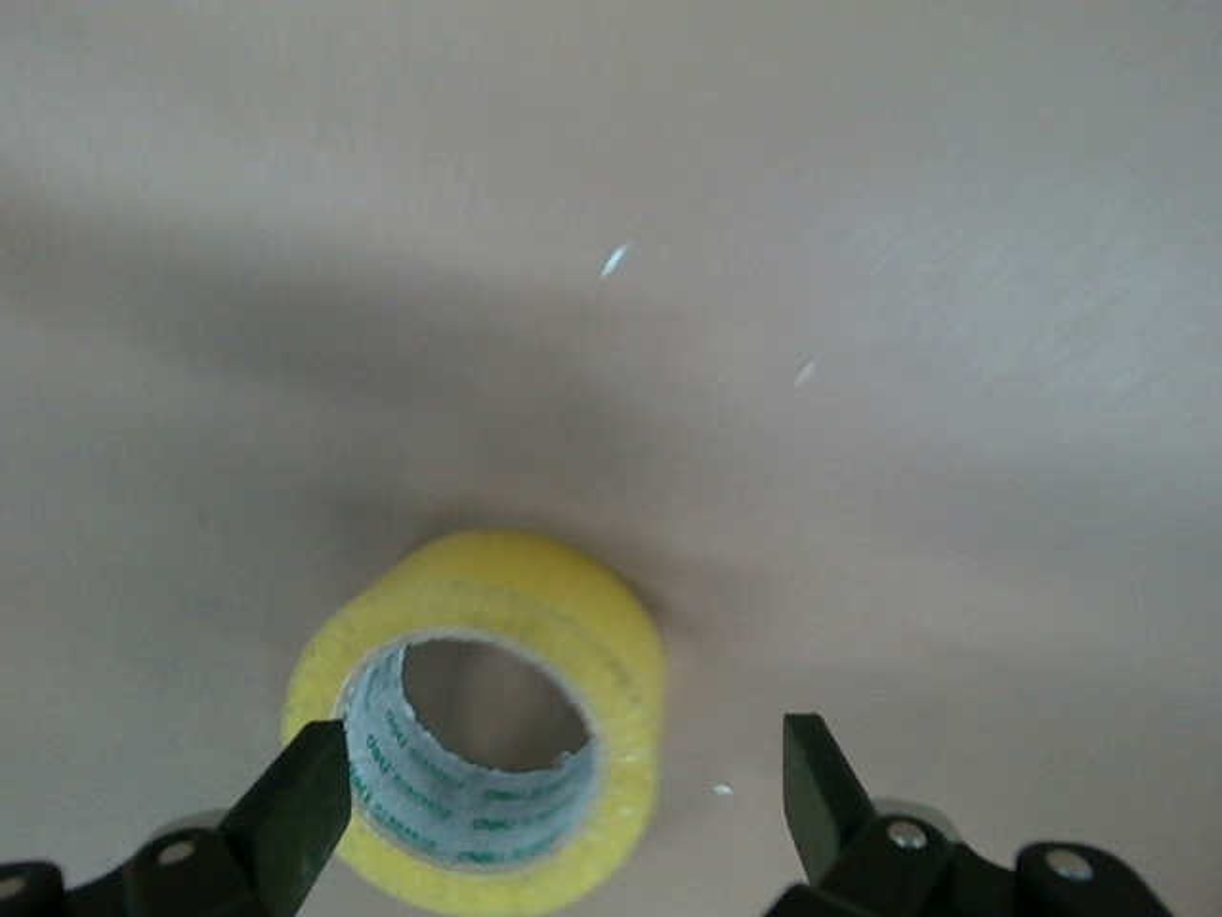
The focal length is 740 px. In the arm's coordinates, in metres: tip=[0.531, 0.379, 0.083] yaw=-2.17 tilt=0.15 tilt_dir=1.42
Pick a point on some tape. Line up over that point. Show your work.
Tape: at (573, 623)
Where the gripper would land: (588, 670)
Error right in the picture ~ -0.004 m
Error up in the picture ~ 0.011 m
Picture right, in the arm's axes = (cos(yaw), sin(yaw)) = (cos(-2.17), sin(-2.17)) = (-0.564, -0.826)
Picture up, in the arm's axes = (-sin(yaw), cos(yaw)) = (0.826, -0.564)
Move = error right * picture right + error up * picture up = -0.004 * (-0.564, -0.826) + 0.011 * (0.826, -0.564) = (0.011, -0.003) m
Target = tip + move = (0.531, 0.379) + (0.011, -0.003) = (0.542, 0.376) m
Length of the move = sqrt(0.011**2 + (-0.003)**2) = 0.011 m
Lined up to begin with (within 0.02 m)? 0.011 < 0.02, so yes
